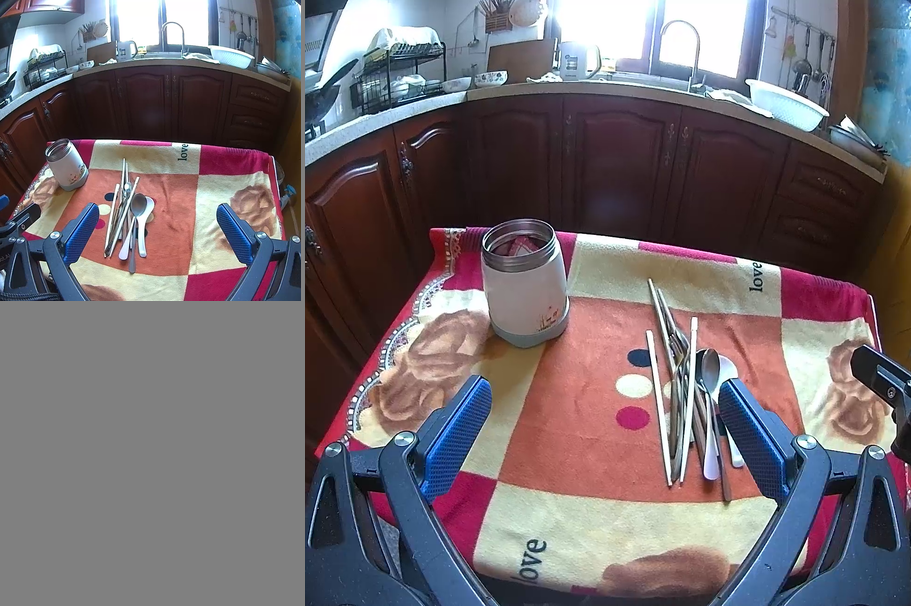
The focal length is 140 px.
The surface at (166, 131) lies at roughly 44.4 inches from the camera.
In the comparison between the surface at (53, 134) and the surface at (113, 208), the closer to the camera is the surface at (113, 208).
The Euclidean distance from the surface at (53, 134) to the surface at (213, 176) measures 42.0 inches.
Judging by eye, the surface at (213, 176) is 14.0 inches from the camera.
The surface at (50, 198) has a depth from the camera of 13.3 inches.
The distance between the lens and the surface at (142, 203) is 12.2 inches.
